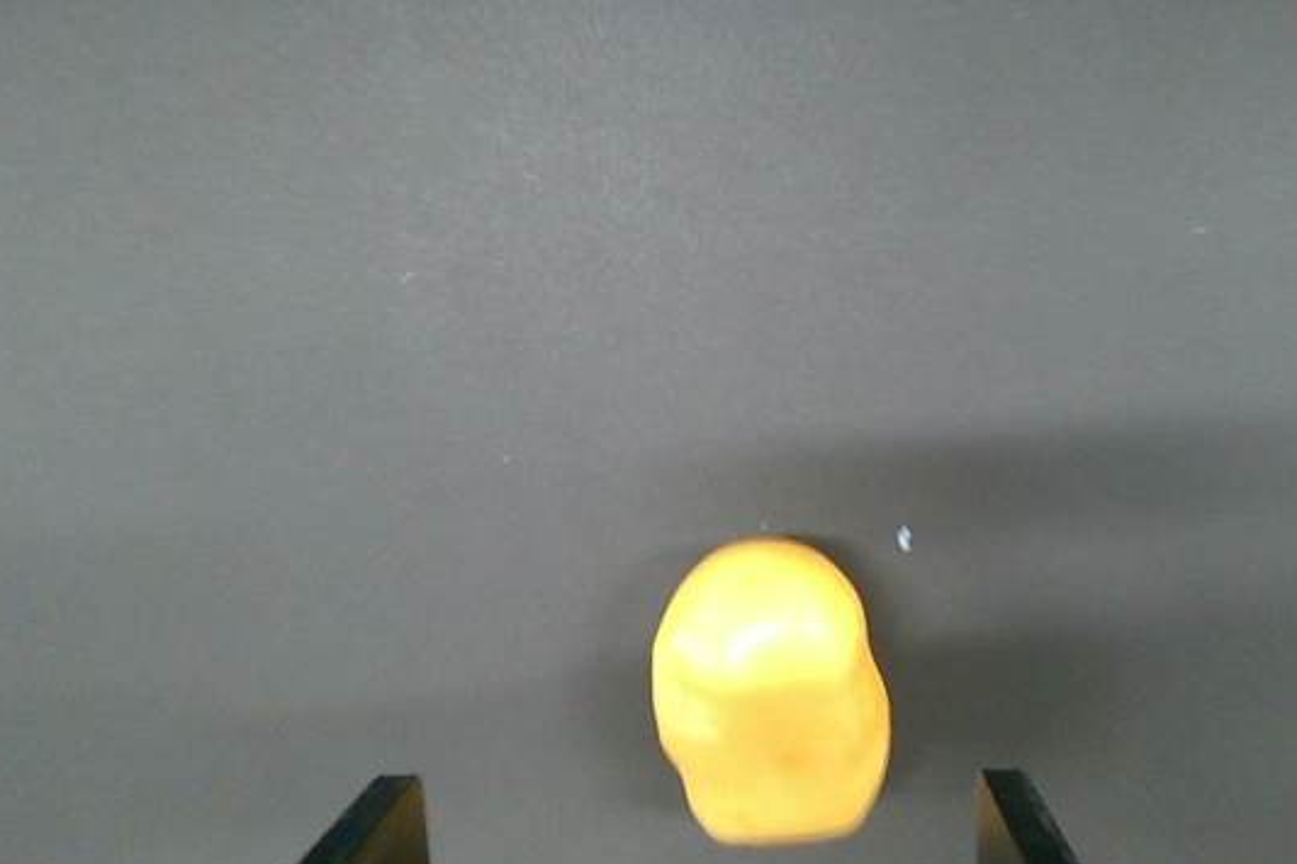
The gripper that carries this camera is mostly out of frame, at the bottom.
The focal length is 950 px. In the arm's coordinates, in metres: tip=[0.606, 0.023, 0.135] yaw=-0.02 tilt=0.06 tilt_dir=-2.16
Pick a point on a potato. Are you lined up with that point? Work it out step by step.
Potato: at (767, 692)
Going straight down, the gripper lands at: (728, 711)
Gap right in the image ~ 0.009 m
Gap up in the image ~ 0.005 m
Image right, in the arm's axes = (cos(yaw), sin(yaw)) = (cos(-0.02), sin(-0.02)) = (1.000, -0.020)
Image up, in the arm's axes = (-sin(yaw), cos(yaw)) = (0.020, 1.000)
Move = gap right * image right + gap up * image up = 0.009 * (1.000, -0.020) + 0.005 * (0.020, 1.000) = (0.009, 0.005) m
Target = tip + move = (0.606, 0.023) + (0.009, 0.005) = (0.615, 0.028) m
Distance to move = sqrt(0.009**2 + 0.005**2) = 0.010 m
Lined up (within 0.02 m)? 0.010 < 0.02, so yes
